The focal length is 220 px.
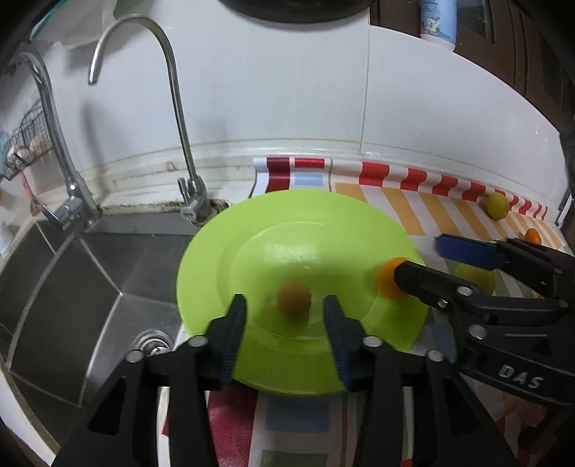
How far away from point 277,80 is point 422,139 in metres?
0.23

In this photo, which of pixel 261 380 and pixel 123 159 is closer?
pixel 261 380

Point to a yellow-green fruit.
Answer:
[497, 205]

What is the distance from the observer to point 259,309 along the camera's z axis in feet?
0.55

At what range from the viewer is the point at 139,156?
12.67 inches

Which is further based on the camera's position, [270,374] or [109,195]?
[109,195]

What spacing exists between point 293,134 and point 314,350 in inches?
11.00

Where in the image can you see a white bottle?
(439, 21)

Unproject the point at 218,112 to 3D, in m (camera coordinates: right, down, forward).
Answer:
(-0.097, -0.193, 0.273)

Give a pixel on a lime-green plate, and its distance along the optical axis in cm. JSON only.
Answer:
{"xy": [251, 230], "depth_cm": 22.8}

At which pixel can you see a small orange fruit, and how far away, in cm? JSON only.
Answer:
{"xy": [294, 299], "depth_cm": 15.1}

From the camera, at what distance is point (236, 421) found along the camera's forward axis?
0.11 metres

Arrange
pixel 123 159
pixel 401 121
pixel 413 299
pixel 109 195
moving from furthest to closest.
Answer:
pixel 109 195 → pixel 123 159 → pixel 401 121 → pixel 413 299

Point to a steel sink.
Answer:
[90,280]

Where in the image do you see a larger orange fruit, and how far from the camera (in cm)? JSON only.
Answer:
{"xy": [387, 282], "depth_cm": 15.4}

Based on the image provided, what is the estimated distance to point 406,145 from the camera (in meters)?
0.28

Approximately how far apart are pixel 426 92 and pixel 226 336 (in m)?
0.37

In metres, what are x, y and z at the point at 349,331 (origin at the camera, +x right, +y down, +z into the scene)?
(0.027, 0.037, 0.086)

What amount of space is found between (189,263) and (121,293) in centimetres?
39.6

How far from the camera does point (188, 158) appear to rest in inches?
9.02

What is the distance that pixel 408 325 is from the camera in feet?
0.45

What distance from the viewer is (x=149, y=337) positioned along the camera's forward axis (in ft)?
1.16

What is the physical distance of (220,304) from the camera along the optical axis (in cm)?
16.3
